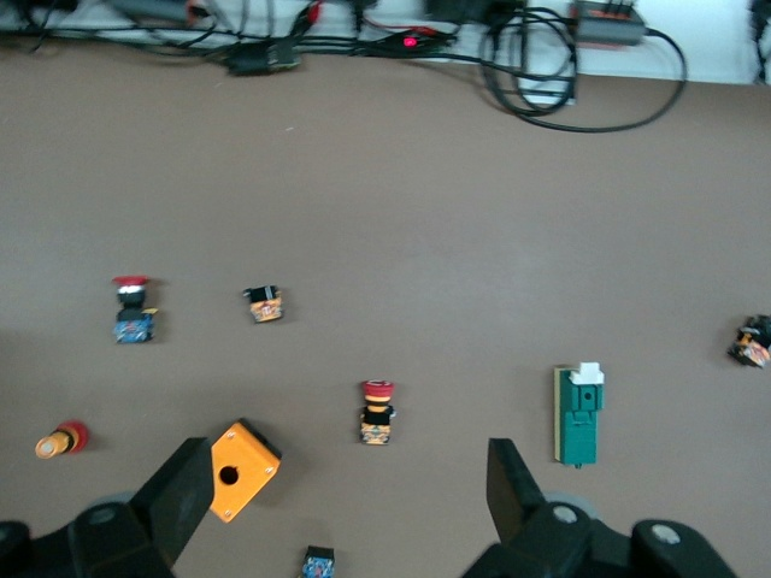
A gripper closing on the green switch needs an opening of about 1.9 inches.
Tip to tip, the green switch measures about 5.1 inches.
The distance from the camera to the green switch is 22.5 inches.
